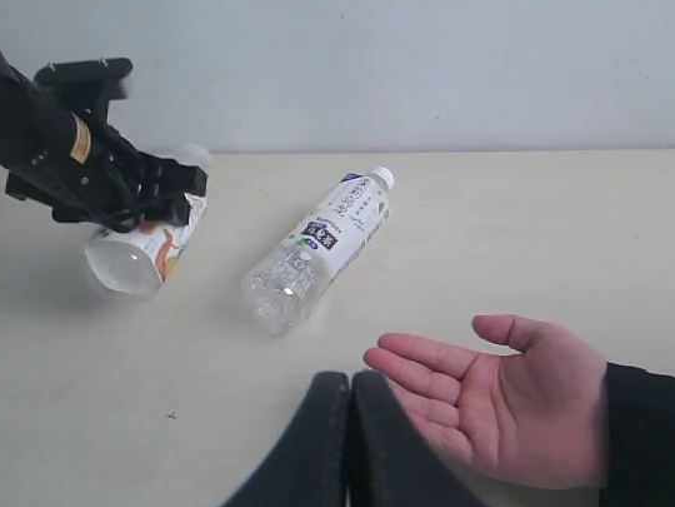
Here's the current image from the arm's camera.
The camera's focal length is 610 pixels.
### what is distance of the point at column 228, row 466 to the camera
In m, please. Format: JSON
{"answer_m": 0.464}

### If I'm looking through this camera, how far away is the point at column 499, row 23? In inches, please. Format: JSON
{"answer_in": 22.8}

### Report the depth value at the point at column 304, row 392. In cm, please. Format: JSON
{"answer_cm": 49.8}

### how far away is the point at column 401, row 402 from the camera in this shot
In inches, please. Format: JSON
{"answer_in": 14.1}

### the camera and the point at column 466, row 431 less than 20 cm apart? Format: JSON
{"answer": false}

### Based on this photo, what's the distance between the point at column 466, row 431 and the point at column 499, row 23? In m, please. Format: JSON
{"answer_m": 0.403}

